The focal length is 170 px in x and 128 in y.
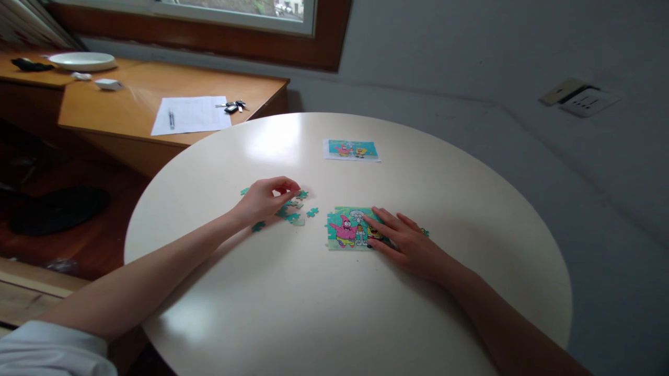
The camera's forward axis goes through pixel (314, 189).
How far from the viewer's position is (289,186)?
27.9cm

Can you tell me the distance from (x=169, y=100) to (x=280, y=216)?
0.71 meters

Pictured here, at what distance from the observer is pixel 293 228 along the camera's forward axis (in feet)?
0.92

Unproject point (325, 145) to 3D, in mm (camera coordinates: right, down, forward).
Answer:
(29, -158, 447)

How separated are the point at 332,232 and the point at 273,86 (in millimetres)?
897

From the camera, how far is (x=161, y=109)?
0.54 m

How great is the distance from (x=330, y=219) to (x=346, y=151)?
25.2cm

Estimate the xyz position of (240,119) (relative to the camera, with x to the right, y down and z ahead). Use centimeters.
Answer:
(-24.8, -31.0, 55.9)

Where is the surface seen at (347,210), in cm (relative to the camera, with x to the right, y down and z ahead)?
(6.2, 5.3, 31.3)

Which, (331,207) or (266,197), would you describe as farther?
(331,207)

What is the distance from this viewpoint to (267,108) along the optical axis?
666 millimetres

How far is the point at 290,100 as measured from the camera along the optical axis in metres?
0.96

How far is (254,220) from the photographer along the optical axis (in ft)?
0.75

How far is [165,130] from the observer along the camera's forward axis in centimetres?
47.4

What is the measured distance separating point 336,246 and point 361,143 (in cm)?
36.8

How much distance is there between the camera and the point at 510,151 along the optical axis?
0.89 metres

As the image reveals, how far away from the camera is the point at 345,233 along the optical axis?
11.09 inches

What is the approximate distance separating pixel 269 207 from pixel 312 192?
11.5cm

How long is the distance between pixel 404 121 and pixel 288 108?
2.413 feet
